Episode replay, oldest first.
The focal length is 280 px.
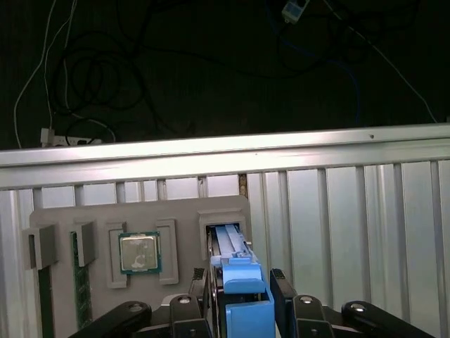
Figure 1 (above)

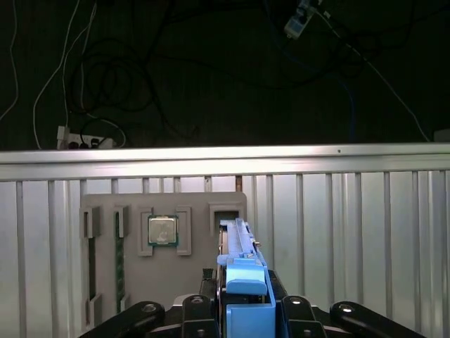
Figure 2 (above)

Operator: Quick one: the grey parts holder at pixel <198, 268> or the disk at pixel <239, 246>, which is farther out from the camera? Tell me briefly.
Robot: That's the grey parts holder.
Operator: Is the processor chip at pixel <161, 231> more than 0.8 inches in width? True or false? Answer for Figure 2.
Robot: True.
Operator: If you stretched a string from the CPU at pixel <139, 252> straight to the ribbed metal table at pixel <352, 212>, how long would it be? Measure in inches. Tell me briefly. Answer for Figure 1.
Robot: It's about 8.3 inches.
